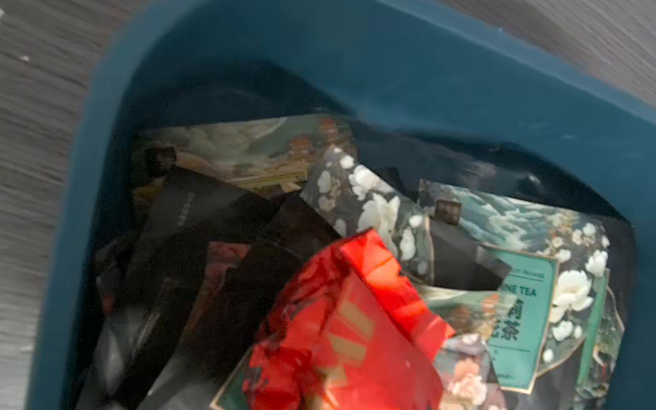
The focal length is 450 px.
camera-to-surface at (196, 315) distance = 4.2 inches.
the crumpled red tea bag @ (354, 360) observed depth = 3.7 inches.
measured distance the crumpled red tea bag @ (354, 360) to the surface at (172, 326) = 1.8 inches.
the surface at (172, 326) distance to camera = 4.2 inches.
